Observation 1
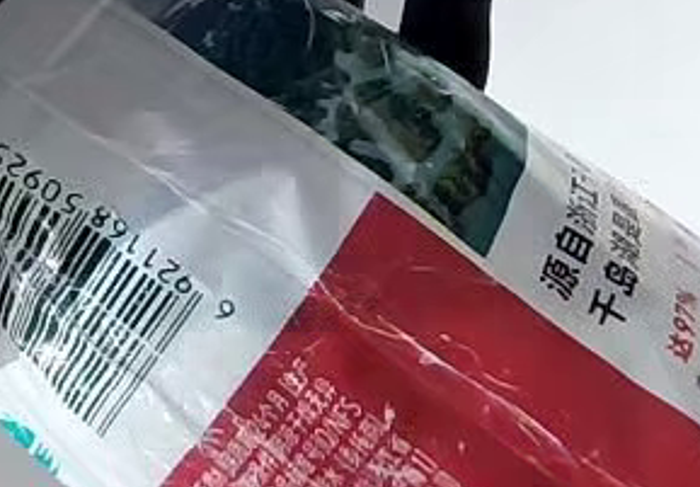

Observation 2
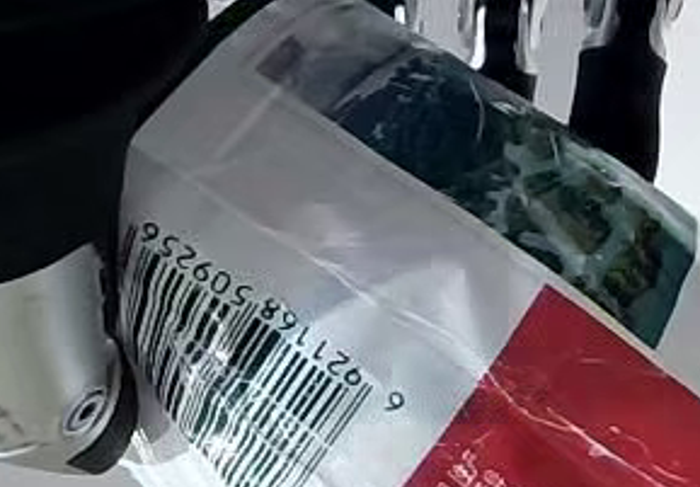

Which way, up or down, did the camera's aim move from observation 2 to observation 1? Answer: Down.
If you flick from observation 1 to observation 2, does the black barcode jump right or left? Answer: Right.
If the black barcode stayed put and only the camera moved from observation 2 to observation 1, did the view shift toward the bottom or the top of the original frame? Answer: The bottom.
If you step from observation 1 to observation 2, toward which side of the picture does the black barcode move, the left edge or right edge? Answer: Right edge.
